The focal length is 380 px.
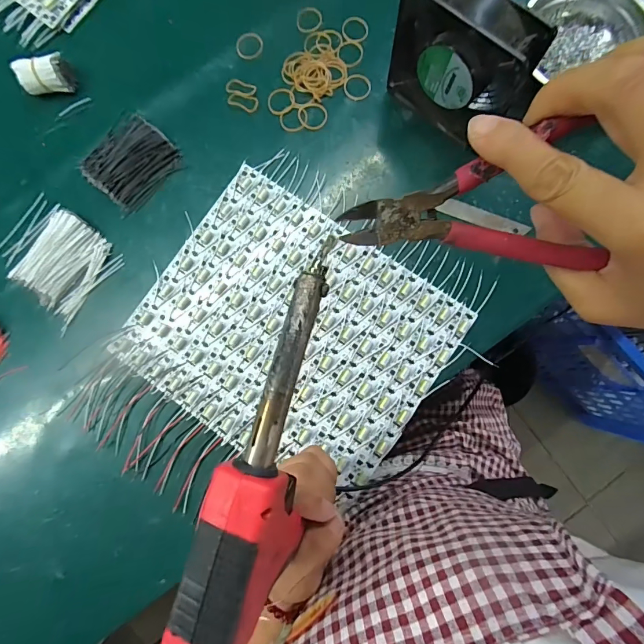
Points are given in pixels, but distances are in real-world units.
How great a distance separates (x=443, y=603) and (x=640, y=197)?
22.1 centimetres

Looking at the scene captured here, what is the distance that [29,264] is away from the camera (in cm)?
39.7

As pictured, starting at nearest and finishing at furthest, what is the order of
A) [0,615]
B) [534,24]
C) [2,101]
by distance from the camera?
[534,24] < [0,615] < [2,101]

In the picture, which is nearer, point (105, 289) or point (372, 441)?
point (372, 441)

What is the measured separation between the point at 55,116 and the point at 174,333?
0.284 metres

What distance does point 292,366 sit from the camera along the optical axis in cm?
16.1

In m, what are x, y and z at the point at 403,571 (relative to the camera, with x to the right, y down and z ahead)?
(0.051, 0.156, 0.237)

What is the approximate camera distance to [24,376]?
397 mm

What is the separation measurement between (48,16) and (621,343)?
93.8cm

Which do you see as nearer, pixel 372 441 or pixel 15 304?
pixel 372 441

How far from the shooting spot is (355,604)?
0.234 meters

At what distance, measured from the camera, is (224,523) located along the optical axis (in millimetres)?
148

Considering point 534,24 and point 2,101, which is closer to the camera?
point 534,24

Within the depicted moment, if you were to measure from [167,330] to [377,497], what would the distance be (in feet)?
0.918

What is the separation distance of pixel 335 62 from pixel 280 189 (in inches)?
5.99

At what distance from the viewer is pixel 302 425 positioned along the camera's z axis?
1.221 ft

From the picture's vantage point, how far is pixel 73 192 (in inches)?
16.37

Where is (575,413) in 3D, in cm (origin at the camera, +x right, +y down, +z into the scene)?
(67.3, 24.2, 100.4)

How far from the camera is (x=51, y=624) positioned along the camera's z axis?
367 mm

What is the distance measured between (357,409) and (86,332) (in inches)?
11.56

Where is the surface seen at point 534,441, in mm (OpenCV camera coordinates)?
(570, 320, 1015)

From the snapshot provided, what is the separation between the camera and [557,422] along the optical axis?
1.014 metres

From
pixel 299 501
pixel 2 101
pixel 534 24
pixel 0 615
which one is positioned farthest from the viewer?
pixel 2 101
